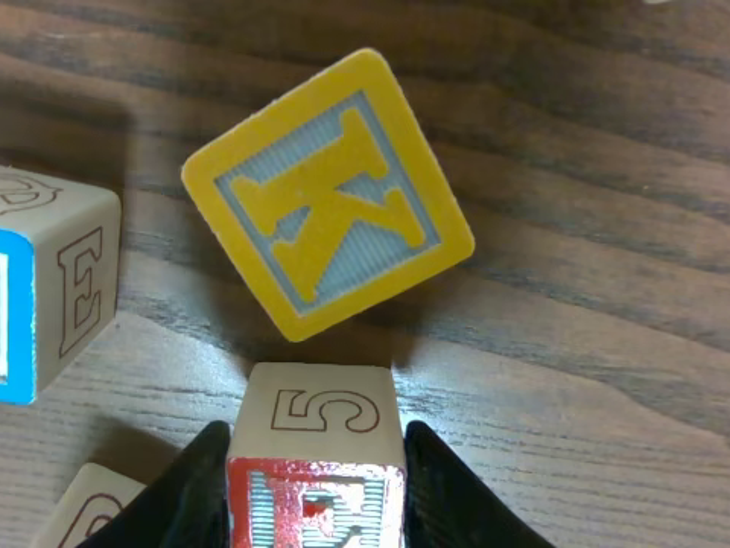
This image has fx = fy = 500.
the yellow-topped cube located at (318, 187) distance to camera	6.4 centimeters
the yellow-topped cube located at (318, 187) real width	2.9 centimeters
